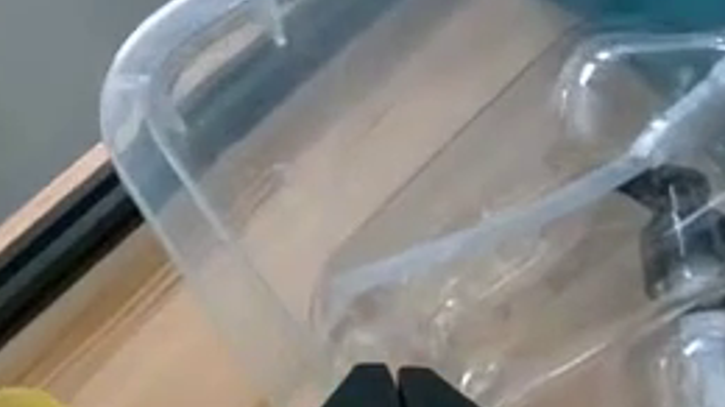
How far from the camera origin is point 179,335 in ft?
1.073

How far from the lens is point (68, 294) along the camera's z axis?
341 mm

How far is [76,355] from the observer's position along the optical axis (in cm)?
32.7

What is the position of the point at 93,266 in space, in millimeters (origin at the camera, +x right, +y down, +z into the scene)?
(-105, 25, 345)

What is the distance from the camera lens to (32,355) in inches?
12.95

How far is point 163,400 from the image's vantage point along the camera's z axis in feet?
1.034

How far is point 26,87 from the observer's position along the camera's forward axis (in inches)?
59.24

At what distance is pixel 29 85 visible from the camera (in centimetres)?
150.7

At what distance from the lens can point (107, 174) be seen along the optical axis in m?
0.350

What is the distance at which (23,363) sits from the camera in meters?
0.328
